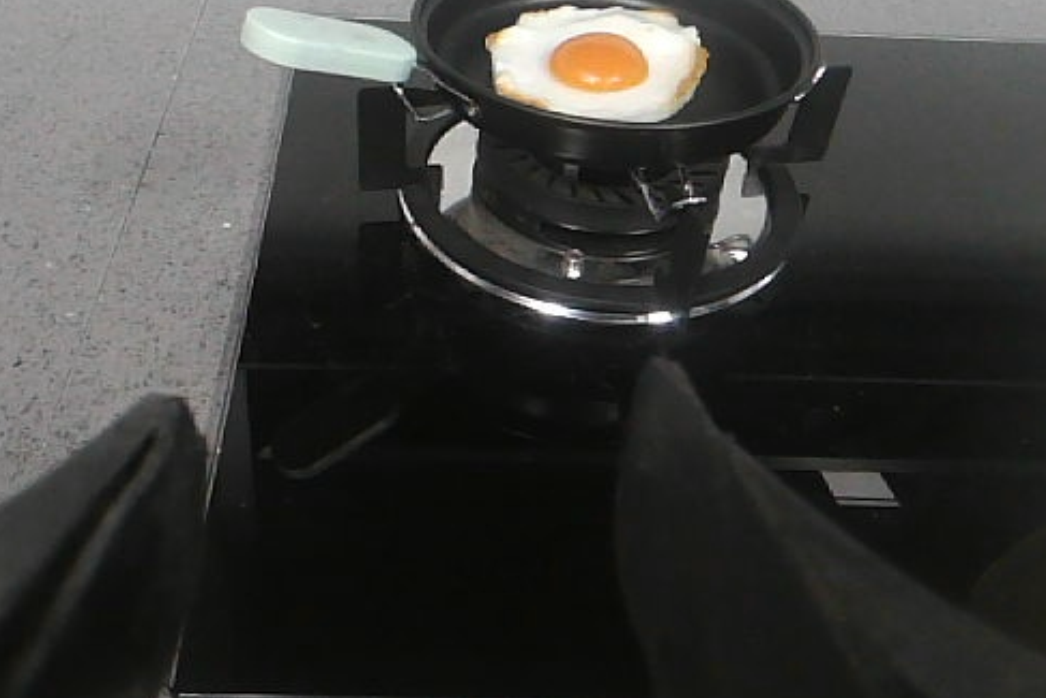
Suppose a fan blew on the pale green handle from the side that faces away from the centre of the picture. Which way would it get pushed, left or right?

right

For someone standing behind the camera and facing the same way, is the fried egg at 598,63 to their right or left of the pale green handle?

right

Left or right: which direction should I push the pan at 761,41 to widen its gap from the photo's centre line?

right

